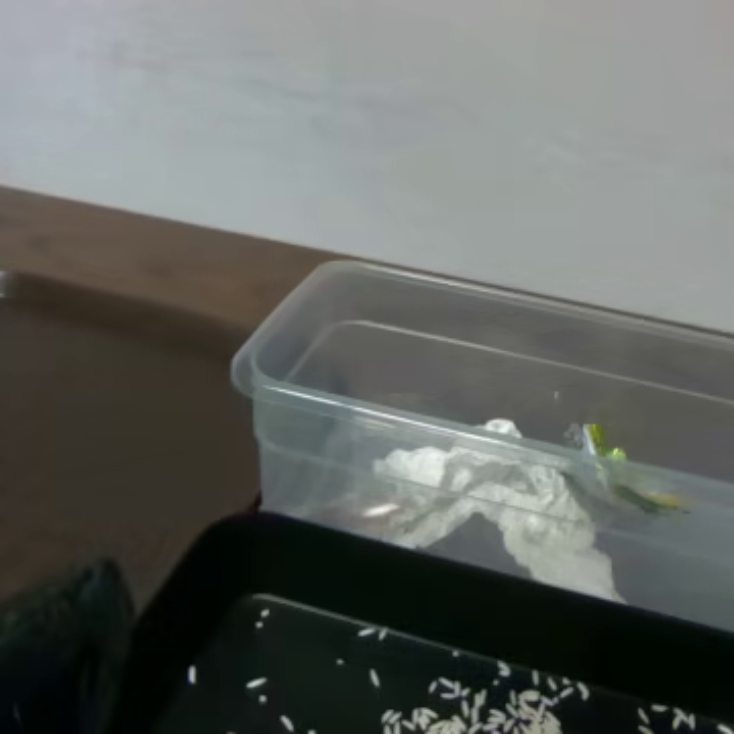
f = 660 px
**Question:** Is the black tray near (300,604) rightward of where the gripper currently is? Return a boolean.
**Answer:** false

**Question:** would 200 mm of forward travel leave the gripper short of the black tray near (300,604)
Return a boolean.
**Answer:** false

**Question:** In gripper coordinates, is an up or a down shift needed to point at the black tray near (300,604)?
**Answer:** down

